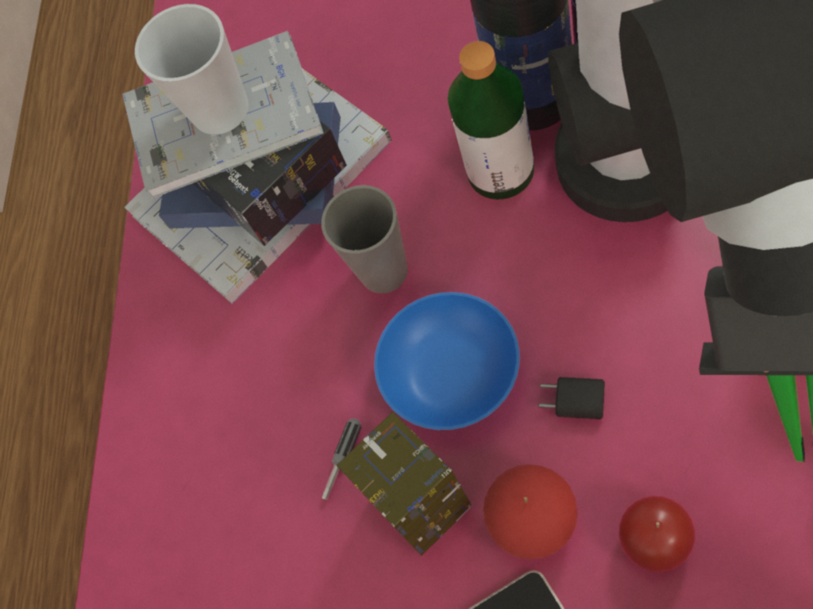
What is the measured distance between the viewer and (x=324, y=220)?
0.98 metres

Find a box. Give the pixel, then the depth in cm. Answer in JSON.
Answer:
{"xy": [406, 483], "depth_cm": 85.3}

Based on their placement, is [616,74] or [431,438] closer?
[616,74]

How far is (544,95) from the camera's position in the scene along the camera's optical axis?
105.2 centimetres

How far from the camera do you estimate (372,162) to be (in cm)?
112.6

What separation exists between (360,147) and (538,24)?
24.2cm

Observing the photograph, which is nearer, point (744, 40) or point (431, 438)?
point (744, 40)

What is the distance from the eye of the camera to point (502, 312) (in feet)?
3.38

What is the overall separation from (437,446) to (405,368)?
3.16 inches

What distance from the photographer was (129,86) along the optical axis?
2087 mm

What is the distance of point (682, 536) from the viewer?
2.854 ft

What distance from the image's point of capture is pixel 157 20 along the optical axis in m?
0.95

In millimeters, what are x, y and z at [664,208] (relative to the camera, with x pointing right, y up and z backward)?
(246, 91, -1031)

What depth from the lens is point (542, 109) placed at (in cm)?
107.4

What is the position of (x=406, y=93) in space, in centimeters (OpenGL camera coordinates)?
(0.0, 22.6, -115.3)

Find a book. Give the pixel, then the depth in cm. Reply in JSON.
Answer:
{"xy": [256, 137], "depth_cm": 100.1}

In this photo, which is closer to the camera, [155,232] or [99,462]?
[99,462]

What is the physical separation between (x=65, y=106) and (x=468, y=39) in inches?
46.68

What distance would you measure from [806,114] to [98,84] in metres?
1.83
